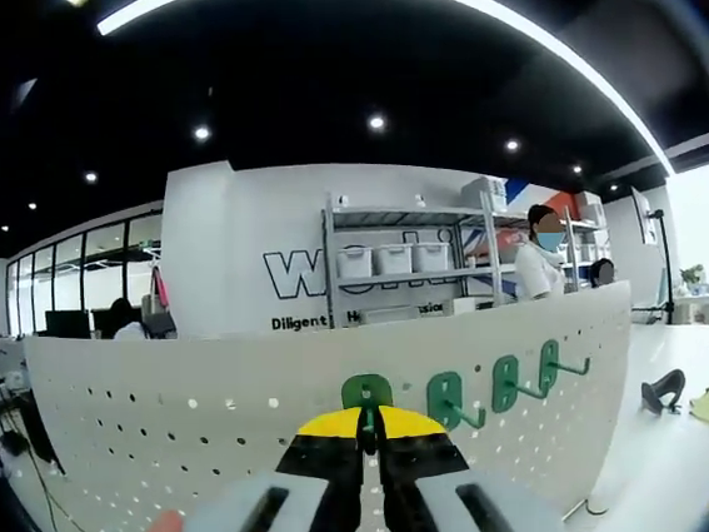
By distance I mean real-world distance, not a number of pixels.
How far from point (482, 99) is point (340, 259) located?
88.97 inches

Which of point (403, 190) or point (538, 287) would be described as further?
point (403, 190)

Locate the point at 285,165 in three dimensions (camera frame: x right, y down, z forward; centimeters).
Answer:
(-74.1, -107.8, 263.8)

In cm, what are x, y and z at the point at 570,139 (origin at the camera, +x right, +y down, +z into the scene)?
(298.0, -185.9, 245.5)

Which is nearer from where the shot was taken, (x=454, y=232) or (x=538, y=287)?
(x=538, y=287)

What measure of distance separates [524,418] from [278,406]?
0.185m

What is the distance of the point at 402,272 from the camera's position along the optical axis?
2143 millimetres

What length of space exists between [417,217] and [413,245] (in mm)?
398

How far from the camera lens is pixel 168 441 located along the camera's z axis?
0.111 m

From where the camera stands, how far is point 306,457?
0.203 feet

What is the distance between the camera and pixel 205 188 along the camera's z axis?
2.259m

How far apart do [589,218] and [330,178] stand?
14.156 feet

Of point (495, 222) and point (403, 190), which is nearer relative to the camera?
point (495, 222)

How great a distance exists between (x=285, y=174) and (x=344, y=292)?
4.526ft

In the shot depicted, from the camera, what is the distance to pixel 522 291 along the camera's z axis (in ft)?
4.045

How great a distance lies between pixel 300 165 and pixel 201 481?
2.875 m

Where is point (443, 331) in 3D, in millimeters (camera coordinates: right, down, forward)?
(53, 38, 148)

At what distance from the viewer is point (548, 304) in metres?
0.166

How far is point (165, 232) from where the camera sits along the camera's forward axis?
6.933 feet

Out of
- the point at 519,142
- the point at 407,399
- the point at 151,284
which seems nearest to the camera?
the point at 407,399

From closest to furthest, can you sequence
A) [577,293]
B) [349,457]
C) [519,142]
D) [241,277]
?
[349,457]
[577,293]
[241,277]
[519,142]

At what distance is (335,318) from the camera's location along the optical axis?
2.056 meters

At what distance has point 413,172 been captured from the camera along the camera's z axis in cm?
292.6
